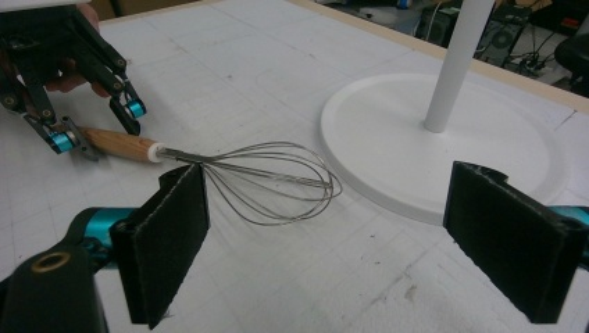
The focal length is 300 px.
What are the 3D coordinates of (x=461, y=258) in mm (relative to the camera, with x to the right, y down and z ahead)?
(106, 59, 189)

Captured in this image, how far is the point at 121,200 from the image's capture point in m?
0.23

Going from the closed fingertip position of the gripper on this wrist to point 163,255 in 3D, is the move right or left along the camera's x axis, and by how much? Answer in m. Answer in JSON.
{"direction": "left", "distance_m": 0.039}

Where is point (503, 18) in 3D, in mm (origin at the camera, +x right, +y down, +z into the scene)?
(957, -675, 1369)

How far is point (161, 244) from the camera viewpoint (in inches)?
2.69

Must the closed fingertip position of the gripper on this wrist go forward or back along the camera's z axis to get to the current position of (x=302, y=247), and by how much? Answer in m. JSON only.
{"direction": "forward", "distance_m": 0.084}

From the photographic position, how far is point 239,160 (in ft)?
0.85

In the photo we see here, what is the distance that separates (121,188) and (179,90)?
15.3 cm

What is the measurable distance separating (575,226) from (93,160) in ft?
1.00

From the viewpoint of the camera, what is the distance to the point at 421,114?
287 mm

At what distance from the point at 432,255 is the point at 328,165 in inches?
4.09

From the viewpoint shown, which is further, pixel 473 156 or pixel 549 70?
pixel 549 70

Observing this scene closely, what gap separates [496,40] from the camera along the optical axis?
140.8 cm

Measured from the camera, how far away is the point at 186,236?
3.21 inches

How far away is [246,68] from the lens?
0.39 m

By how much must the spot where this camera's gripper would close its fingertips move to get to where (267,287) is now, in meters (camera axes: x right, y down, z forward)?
(-0.025, 0.065, 0.065)

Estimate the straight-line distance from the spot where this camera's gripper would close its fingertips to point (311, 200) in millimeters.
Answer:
115

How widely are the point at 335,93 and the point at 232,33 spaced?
0.25 metres

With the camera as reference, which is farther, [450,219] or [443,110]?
[443,110]

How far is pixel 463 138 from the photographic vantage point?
259 mm

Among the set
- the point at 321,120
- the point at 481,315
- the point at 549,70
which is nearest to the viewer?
the point at 481,315

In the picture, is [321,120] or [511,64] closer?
[321,120]

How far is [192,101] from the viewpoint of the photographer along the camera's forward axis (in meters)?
0.33

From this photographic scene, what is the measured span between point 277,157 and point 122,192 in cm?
12.5

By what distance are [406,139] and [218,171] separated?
0.530 ft

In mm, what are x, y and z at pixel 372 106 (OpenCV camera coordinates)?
(78, -59, 299)

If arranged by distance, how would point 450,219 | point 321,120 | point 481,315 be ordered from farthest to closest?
1. point 321,120
2. point 481,315
3. point 450,219
